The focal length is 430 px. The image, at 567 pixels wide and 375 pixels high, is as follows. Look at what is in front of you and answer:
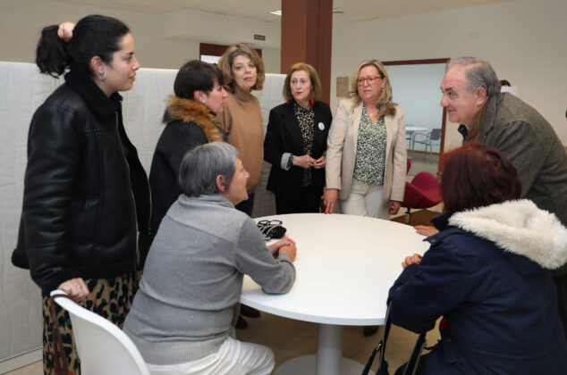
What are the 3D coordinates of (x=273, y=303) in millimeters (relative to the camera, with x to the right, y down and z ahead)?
(-37, 419, 1537)

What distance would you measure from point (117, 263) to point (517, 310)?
1.34m

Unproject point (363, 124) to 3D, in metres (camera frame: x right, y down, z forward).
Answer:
(0.54, -0.43, 2.89)

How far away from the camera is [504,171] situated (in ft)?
4.17

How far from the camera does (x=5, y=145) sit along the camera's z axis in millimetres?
2271

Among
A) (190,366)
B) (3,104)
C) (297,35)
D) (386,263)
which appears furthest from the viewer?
(297,35)

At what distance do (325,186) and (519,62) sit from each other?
653 cm

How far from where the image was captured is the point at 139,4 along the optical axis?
8719 millimetres

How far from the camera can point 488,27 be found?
8.03m

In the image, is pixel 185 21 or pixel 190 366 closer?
pixel 190 366

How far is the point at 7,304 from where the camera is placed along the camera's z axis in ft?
7.83

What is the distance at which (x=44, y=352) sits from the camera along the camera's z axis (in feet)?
5.58

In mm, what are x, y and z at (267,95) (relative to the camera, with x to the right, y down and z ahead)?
(-130, -769, 3533)

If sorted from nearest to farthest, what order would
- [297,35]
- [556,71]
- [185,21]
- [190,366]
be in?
[190,366]
[297,35]
[556,71]
[185,21]

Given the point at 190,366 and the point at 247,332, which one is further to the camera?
the point at 247,332

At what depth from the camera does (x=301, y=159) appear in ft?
9.53

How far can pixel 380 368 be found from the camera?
4.85ft

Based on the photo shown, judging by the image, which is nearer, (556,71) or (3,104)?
(3,104)

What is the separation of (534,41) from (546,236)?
7.84 metres

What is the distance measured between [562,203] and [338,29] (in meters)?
9.63

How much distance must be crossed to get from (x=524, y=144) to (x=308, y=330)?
5.84 ft

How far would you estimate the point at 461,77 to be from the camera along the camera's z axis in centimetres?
200

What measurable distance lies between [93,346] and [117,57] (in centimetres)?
97
